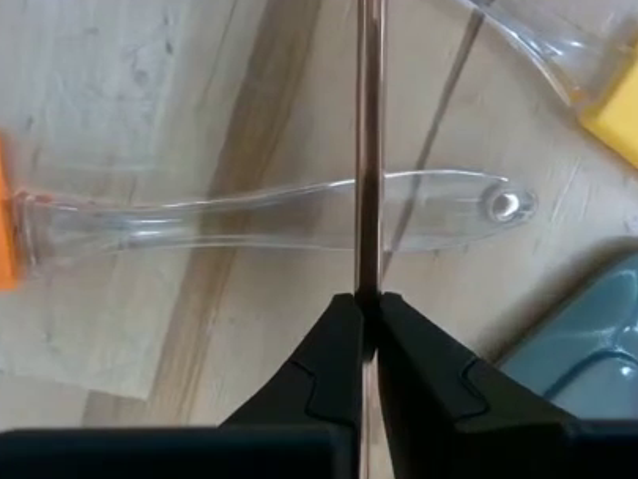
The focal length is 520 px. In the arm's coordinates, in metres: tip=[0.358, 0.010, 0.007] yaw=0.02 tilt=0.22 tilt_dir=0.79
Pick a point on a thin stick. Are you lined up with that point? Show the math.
Thin stick: at (369, 262)
Where the gripper would land: (361, 299)
Gap right in the image ~ 0.000 m
Gap up in the image ~ 0.010 m
Image right, in the arm's axes = (cos(yaw), sin(yaw)) = (cos(0.02), sin(0.02)) = (1.000, 0.020)
Image up, in the arm's axes = (-sin(yaw), cos(yaw)) = (-0.020, 1.000)
Move = gap right * image right + gap up * image up = 0.000 * (1.000, 0.020) + 0.010 * (-0.020, 1.000) = (0.000, 0.010) m
New position = tip + move = (0.358, 0.010) + (0.000, 0.010) = (0.358, 0.020) m
Distance to move = sqrt(0.000**2 + 0.010**2) = 0.010 m
Lined up (within 0.02 m)? 0.010 < 0.02, so yes
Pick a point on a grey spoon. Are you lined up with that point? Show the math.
Grey spoon: at (629, 341)
Where the gripper would land: (361, 299)
Gap right in the image ~ 0.074 m
Gap up in the image ~ -0.015 m
Image right, in the arm's axes = (cos(yaw), sin(yaw)) = (cos(0.02), sin(0.02)) = (1.000, 0.020)
Image up, in the arm's axes = (-sin(yaw), cos(yaw)) = (-0.020, 1.000)
Move = gap right * image right + gap up * image up = 0.074 * (1.000, 0.020) + (-0.015) * (-0.020, 1.000) = (0.074, -0.014) m
New position = tip + move = (0.358, 0.010) + (0.074, -0.014) = (0.432, -0.004) m
Distance to move = sqrt(0.074**2 + (-0.014)**2) = 0.075 m
Lined up (within 0.02 m)? 0.075 >= 0.02, so no
